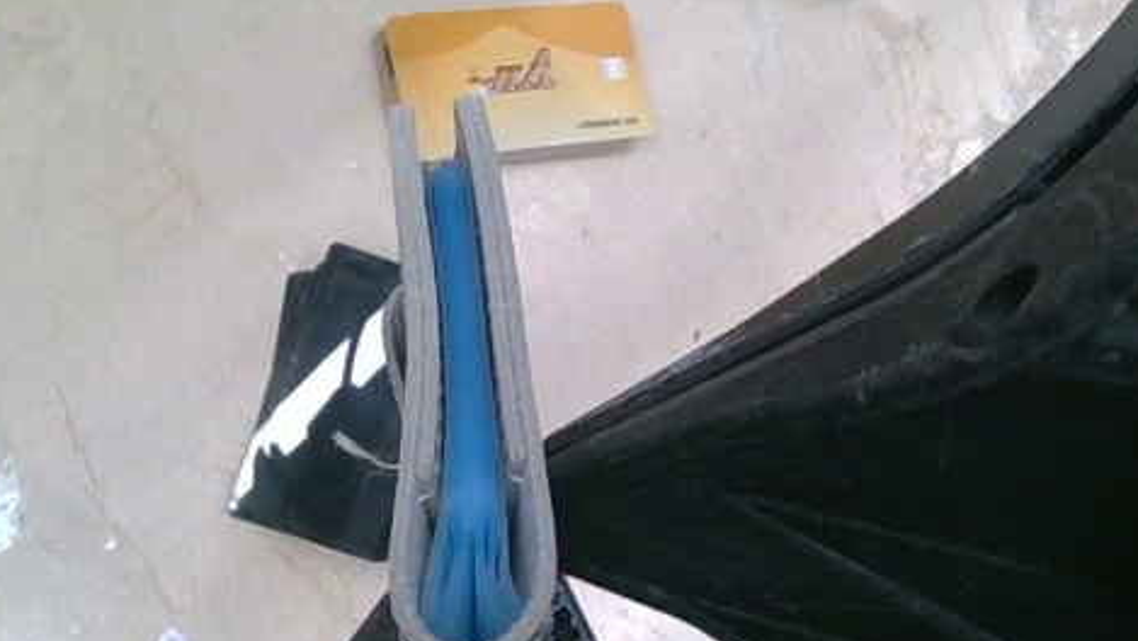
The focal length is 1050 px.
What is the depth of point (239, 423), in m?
0.352
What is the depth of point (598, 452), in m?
0.130
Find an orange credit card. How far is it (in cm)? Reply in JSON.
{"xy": [549, 54], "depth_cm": 38.7}
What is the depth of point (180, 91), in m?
0.359
